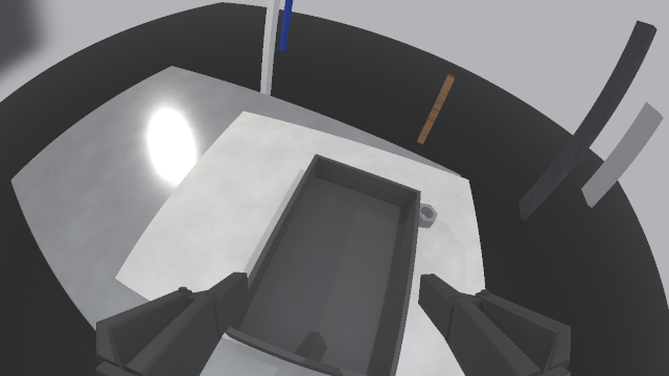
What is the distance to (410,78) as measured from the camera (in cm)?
261.4

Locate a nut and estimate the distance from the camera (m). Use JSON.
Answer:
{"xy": [429, 213], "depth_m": 0.374}

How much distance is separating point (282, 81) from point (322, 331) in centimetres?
203.9

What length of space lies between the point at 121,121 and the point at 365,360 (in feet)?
1.901

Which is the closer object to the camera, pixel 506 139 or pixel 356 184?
pixel 356 184

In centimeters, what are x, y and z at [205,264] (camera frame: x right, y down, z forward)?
(-14.7, 8.7, 26.4)

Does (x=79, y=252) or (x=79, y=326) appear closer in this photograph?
(x=79, y=252)

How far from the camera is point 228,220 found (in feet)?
1.015

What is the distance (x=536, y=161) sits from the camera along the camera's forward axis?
2.093 metres

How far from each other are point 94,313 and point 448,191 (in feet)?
1.811

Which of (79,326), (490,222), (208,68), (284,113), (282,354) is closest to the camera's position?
(282,354)

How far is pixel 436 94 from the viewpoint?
97.60 inches

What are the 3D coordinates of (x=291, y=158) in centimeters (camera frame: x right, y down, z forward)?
(-6.9, -4.7, 40.8)

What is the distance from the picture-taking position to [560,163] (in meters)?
1.165

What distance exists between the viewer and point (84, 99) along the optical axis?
1.412m

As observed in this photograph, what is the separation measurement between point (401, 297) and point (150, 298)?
0.275 m

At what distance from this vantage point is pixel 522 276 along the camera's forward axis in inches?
44.33

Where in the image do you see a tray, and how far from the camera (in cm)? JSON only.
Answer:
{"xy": [336, 274], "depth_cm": 28.9}

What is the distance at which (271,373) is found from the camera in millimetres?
204
